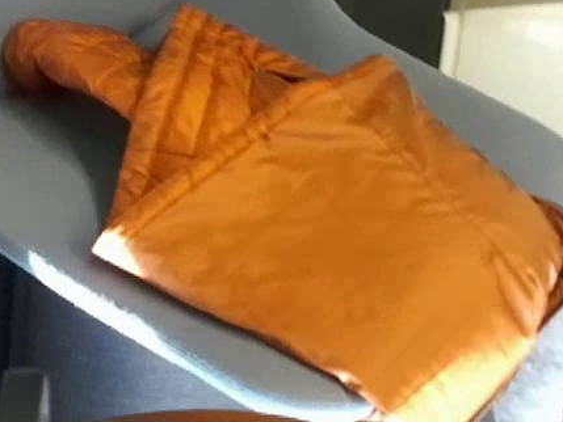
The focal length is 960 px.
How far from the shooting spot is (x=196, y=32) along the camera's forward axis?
103.2 cm

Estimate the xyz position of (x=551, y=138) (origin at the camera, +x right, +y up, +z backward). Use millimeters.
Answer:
(281, 75, -1088)

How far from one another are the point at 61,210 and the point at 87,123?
0.158 meters

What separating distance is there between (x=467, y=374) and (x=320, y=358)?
0.149 meters

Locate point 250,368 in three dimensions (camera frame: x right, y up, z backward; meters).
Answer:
(-0.027, -0.134, -0.809)

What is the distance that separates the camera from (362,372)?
2.747 ft

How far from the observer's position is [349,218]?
889mm

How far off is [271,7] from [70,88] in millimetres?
322

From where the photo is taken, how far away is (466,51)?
2236mm

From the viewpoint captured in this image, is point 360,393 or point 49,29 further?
point 49,29

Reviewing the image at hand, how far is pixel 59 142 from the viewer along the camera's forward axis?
3.176 ft

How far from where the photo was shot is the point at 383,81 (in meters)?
0.972

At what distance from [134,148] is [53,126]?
0.122m

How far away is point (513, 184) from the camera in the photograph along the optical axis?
984 millimetres

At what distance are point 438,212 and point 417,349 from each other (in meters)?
0.127

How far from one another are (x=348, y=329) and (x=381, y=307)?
0.038 m

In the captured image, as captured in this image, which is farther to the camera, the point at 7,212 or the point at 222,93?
the point at 222,93

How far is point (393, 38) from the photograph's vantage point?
2075 millimetres

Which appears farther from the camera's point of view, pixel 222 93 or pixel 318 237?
pixel 222 93

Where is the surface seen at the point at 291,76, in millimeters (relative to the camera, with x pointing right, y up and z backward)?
(8, 136, -1004)

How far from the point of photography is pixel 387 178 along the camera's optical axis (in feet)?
2.980
